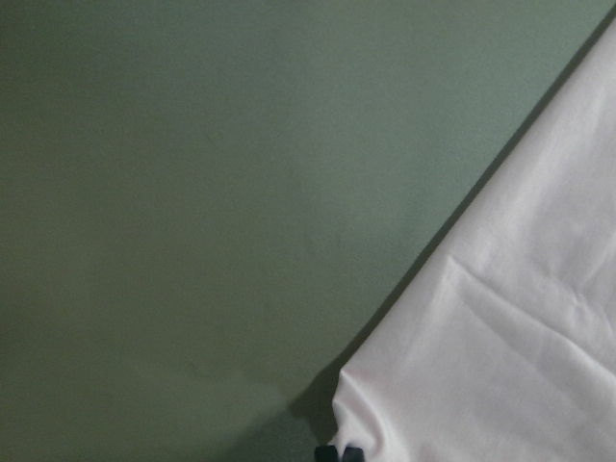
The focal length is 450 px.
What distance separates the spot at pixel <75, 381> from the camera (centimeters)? Estimated at 17.9 centimetres.
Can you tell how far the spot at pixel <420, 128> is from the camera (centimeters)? Estimated at 19.6 centimetres.
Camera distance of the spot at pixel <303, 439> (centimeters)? It's 18.4 centimetres away.
